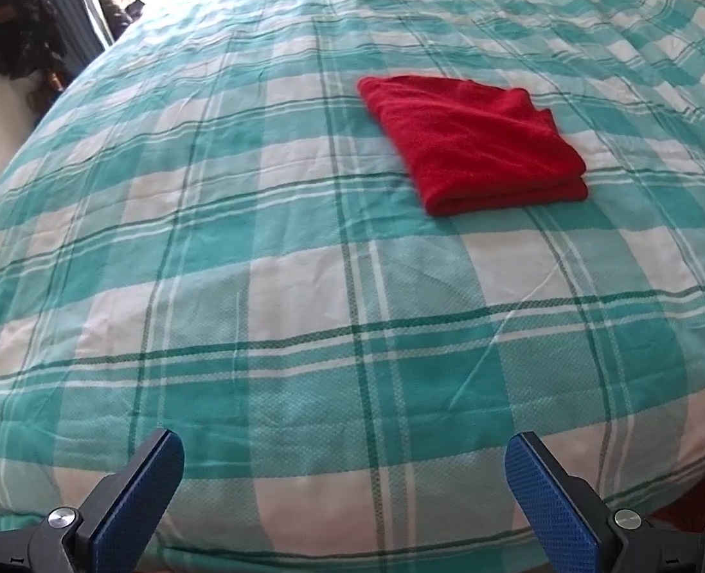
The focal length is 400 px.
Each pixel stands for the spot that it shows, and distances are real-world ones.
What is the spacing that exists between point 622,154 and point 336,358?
0.43m

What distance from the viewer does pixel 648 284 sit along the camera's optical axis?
0.28m

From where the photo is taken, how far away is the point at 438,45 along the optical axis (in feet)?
1.89

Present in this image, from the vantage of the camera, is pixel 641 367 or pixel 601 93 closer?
pixel 641 367

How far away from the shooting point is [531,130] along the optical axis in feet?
1.17

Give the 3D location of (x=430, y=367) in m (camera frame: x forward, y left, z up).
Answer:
(0.257, -0.052, -0.053)

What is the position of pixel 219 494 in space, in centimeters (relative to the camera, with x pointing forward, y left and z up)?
(22.1, 8.6, -13.3)

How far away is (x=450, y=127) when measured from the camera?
1.210 ft

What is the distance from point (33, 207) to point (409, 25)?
2.367ft

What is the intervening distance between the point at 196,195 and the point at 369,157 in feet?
0.60

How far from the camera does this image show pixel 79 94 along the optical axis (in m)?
0.67

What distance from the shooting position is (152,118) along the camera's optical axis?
19.97 inches

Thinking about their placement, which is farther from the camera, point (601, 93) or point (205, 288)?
point (601, 93)

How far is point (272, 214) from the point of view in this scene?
1.170 feet

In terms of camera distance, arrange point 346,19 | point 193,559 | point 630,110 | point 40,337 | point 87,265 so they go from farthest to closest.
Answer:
point 346,19, point 630,110, point 87,265, point 40,337, point 193,559

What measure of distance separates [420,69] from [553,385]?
1.552 ft

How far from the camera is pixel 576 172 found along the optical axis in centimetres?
33.9

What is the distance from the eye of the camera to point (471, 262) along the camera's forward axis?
11.87 inches

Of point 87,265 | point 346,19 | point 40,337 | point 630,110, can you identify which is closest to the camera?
point 40,337

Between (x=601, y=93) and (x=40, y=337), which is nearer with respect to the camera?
(x=40, y=337)

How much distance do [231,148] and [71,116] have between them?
0.49 meters

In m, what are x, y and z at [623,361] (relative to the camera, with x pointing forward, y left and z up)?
(0.246, -0.206, -0.051)

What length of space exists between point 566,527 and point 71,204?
58.2 centimetres
